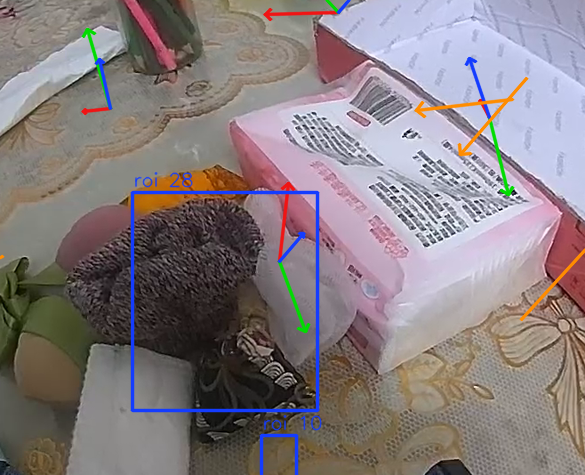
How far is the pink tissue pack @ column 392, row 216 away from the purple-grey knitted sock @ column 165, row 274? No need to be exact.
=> 9 centimetres.
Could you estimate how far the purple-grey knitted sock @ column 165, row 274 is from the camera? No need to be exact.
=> 20 centimetres.
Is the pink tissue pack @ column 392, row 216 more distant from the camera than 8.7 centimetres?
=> Yes.
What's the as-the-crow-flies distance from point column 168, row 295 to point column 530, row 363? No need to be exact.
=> 16 centimetres.
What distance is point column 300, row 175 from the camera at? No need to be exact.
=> 24 centimetres.
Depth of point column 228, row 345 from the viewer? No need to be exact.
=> 21 centimetres.
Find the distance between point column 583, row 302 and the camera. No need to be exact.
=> 24 centimetres.
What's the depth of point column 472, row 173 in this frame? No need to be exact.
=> 24 centimetres.
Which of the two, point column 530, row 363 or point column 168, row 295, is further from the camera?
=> Point column 530, row 363.
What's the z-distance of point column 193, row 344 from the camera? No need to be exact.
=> 23 centimetres.
